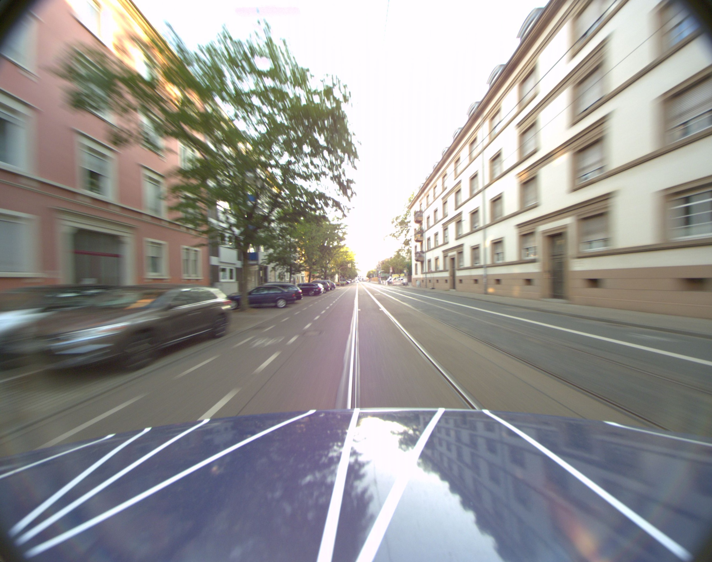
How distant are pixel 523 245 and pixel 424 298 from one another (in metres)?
7.73

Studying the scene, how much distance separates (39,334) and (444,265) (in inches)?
1212

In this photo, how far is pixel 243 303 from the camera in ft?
43.8

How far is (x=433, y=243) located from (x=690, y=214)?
81.7 ft

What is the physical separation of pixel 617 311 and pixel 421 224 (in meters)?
32.8

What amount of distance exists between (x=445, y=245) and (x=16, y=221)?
99.7 feet

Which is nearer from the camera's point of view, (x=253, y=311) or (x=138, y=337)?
(x=138, y=337)

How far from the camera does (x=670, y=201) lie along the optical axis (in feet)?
27.6

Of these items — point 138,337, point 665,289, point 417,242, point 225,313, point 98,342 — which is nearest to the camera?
point 98,342

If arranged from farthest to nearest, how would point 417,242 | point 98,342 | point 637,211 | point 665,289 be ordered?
point 417,242 → point 637,211 → point 665,289 → point 98,342

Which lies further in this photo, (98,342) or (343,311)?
(343,311)

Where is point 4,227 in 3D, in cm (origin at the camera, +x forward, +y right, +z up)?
(772, -1090, 174)

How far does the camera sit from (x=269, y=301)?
48.9ft

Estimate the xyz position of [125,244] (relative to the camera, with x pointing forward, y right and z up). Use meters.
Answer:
(11.58, -10.76, 1.82)

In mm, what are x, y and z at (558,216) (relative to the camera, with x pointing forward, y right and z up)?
(12823, 10311, 3424)

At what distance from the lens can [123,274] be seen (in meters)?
11.6

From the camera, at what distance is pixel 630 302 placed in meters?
9.59

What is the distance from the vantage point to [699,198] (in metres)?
7.73

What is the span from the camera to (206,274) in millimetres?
17739

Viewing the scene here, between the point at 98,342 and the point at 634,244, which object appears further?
the point at 634,244

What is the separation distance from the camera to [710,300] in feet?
24.2

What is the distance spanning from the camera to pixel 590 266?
1116 centimetres

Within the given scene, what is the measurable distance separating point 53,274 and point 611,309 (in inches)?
838
